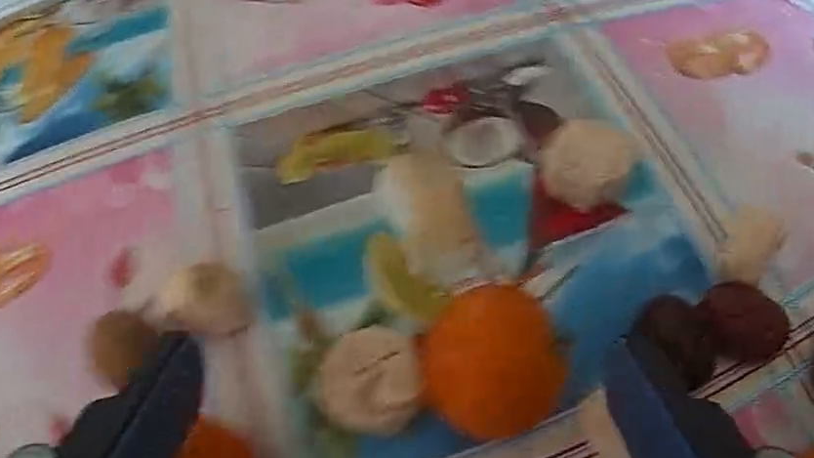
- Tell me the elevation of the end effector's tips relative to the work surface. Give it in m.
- ~0.024m
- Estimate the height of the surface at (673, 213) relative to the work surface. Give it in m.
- ~0.000m
